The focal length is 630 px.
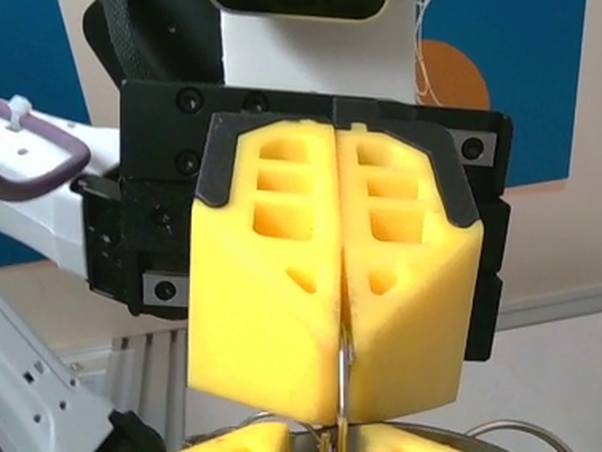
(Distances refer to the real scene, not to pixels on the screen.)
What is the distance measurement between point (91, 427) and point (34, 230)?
0.653 ft

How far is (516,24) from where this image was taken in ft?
2.16

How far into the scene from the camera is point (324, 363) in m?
0.08

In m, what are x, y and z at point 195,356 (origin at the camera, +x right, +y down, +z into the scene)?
(-0.018, 0.022, 0.106)

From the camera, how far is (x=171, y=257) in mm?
168

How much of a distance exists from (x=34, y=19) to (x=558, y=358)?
0.63 m

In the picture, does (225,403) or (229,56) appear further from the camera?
(225,403)

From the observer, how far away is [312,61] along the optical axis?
0.17 m

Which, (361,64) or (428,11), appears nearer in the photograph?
(361,64)

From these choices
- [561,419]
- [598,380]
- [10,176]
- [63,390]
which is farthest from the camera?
[598,380]

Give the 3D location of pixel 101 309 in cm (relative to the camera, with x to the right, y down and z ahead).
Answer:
(-23.7, 9.9, 75.2)

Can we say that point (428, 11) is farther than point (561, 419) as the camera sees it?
Yes

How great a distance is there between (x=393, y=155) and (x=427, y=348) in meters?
0.04

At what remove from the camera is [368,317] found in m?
0.09

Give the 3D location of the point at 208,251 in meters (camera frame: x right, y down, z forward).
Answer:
(-0.015, 0.004, 0.100)

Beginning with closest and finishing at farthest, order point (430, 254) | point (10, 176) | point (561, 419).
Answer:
point (430, 254), point (10, 176), point (561, 419)

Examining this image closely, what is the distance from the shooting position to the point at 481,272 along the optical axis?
16.6cm

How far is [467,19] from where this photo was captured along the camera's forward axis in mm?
647

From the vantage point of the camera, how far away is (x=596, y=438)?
1.878 feet

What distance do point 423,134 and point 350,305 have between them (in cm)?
5.7

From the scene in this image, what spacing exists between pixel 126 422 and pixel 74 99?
0.34 meters

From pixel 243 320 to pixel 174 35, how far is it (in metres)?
0.15

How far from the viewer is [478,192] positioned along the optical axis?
167 mm
